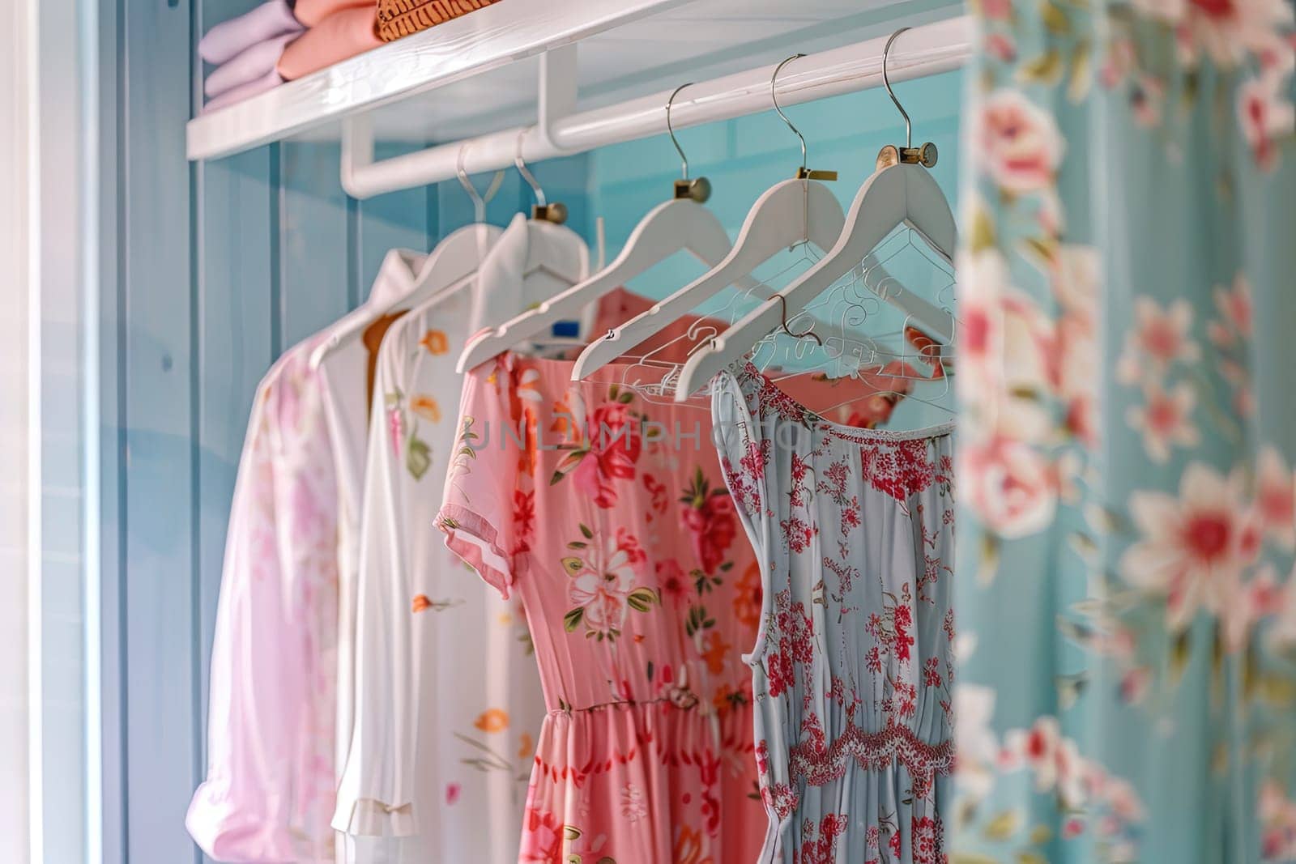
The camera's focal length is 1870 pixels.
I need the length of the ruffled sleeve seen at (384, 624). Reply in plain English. In the real world, the longest dimension of the ruffled sleeve seen at (384, 624) is about 0.51 m.
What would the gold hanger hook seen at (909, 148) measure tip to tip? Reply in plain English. From one end to the other, the gold hanger hook seen at (909, 148) is roughly 0.11 m.
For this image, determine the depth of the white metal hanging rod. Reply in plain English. Relative to the camera, the white metal hanging rod sits at a depth of 1.76 m.
